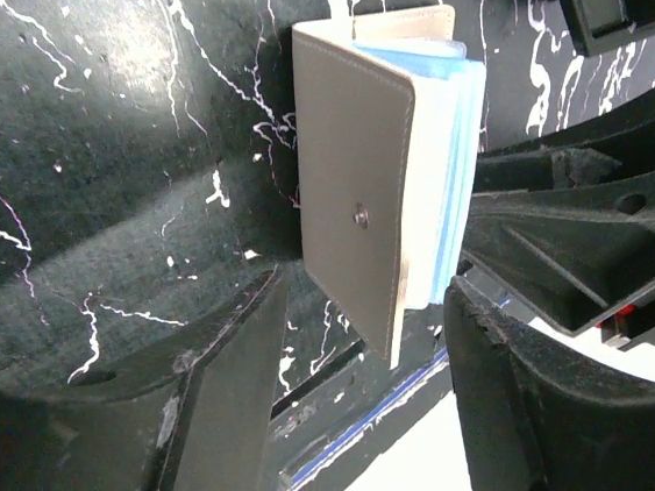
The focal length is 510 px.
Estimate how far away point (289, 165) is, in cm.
20.6
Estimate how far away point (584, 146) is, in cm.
19.0
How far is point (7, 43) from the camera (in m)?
0.128
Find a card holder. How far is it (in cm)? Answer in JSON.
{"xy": [372, 147], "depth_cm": 15.2}
